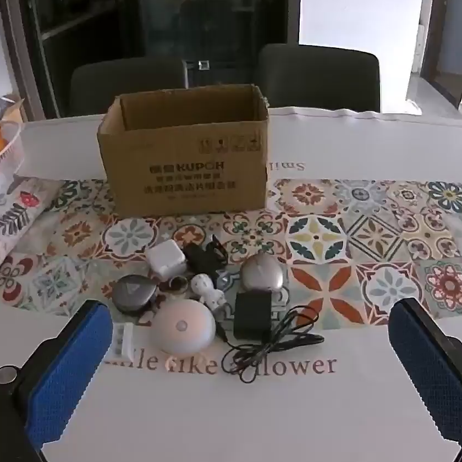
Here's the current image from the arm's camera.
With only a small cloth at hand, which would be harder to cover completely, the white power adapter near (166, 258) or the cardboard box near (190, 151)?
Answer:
the cardboard box
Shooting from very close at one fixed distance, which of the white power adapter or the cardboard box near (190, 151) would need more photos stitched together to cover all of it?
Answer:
the cardboard box
